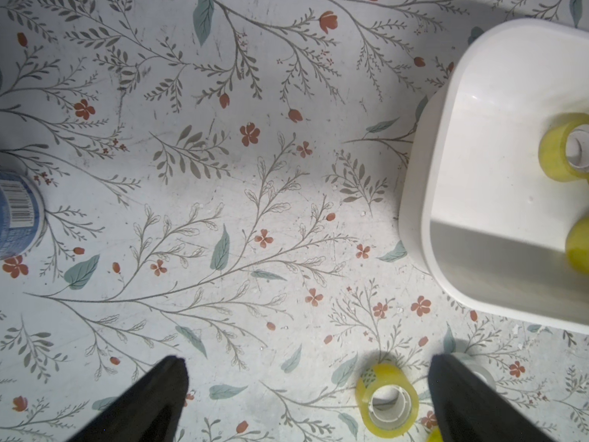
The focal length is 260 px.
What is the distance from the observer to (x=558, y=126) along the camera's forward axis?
0.667 feet

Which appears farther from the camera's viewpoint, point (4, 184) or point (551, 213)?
point (551, 213)

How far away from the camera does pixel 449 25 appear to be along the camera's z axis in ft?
0.689

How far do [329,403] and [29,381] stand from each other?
0.248 meters

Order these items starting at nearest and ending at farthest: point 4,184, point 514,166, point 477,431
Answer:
point 477,431 → point 4,184 → point 514,166

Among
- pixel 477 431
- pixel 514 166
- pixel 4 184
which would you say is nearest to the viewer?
pixel 477 431

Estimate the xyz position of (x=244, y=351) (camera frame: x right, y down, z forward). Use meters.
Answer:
(-0.042, 0.103, 0.221)

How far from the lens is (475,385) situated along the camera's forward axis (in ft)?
0.239

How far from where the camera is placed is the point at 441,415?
0.086 metres

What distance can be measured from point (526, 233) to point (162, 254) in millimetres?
309

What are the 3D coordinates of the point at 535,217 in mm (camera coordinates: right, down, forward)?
(208, -3, 215)

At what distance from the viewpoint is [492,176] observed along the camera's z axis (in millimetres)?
213

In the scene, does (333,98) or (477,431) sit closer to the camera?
(477,431)

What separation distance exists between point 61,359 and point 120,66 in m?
0.226

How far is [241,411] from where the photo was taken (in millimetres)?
223

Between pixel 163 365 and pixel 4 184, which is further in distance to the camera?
pixel 4 184

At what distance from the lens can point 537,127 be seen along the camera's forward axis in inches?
8.31

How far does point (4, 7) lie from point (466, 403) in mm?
360

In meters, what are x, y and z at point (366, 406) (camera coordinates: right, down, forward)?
(0.059, 0.140, 0.206)

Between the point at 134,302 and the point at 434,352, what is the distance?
259 millimetres

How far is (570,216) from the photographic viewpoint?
0.706ft

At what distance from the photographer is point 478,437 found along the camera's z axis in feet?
0.229

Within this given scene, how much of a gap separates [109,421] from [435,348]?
23.9 cm
